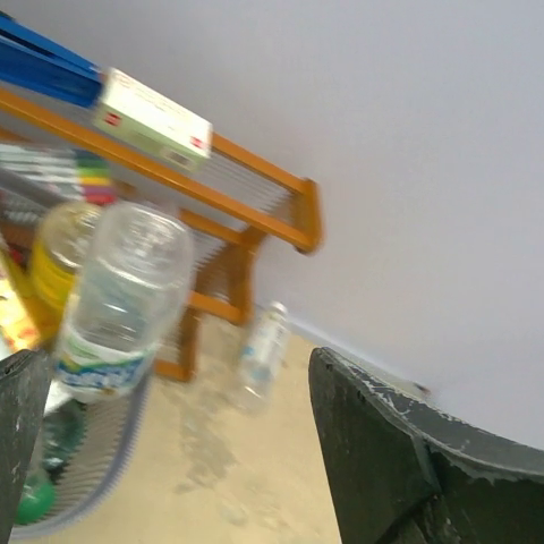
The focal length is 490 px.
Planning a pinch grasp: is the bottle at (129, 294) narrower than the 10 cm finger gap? Yes.
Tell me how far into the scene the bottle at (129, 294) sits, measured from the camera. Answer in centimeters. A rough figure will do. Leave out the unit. 26
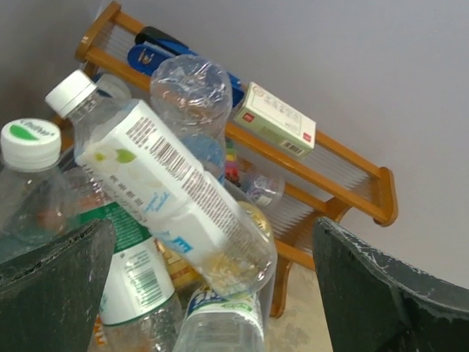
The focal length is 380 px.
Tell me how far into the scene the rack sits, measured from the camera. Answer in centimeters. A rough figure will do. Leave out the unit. 53
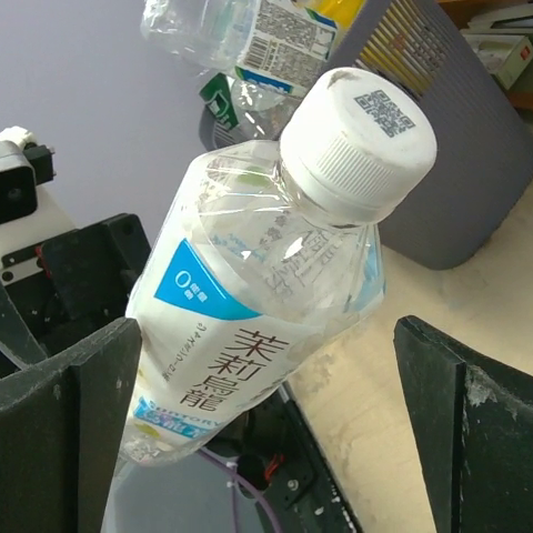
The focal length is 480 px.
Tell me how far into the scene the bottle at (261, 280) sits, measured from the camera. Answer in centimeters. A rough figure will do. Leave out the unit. 11
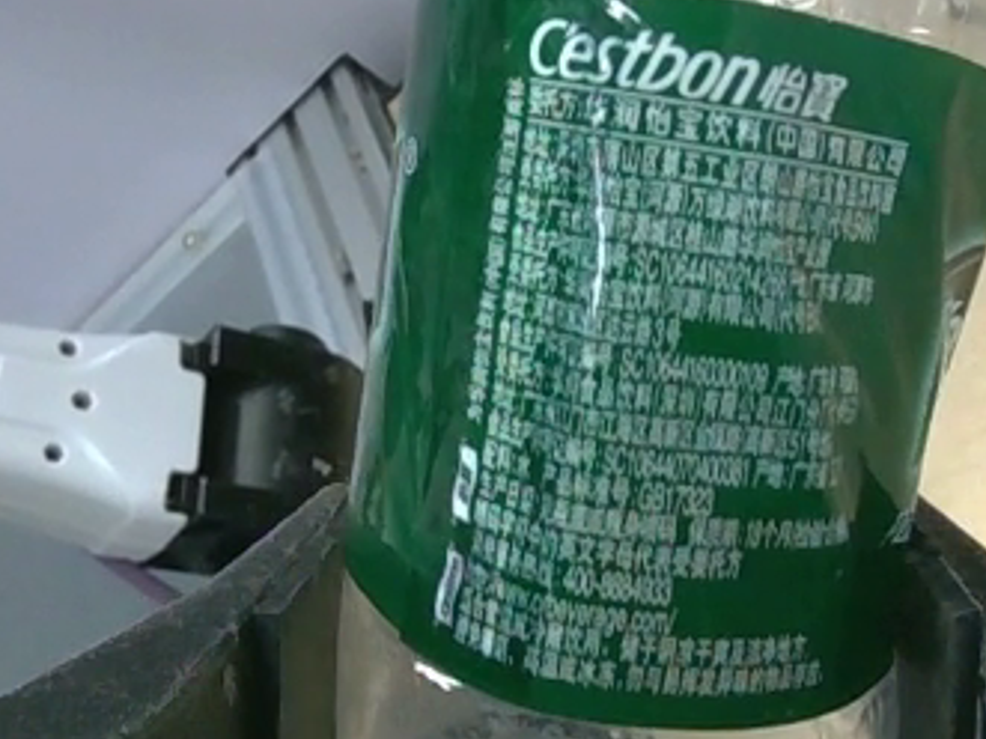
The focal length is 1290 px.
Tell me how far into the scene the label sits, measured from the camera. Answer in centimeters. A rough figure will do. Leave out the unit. 10
